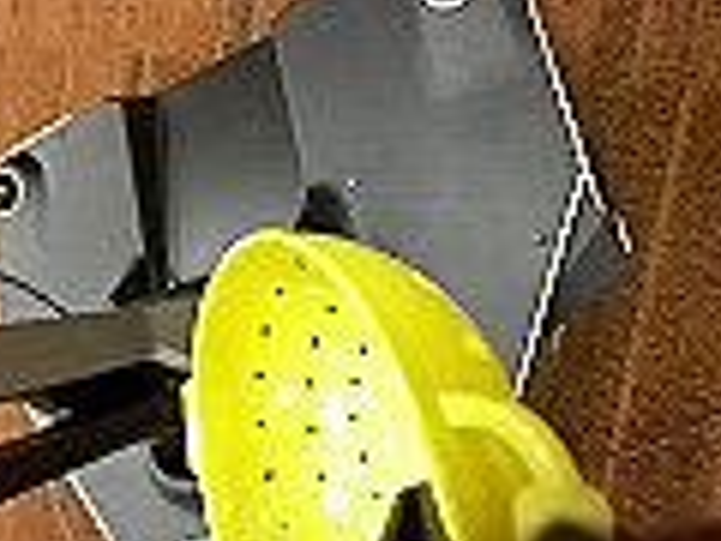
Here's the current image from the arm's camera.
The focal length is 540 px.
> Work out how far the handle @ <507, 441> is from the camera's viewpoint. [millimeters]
116
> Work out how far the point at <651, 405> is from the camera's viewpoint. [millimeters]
630
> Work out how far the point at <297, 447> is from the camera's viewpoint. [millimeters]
202
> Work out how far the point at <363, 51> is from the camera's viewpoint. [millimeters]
464
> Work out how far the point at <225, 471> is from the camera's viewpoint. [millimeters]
193
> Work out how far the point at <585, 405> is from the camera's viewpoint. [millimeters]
655
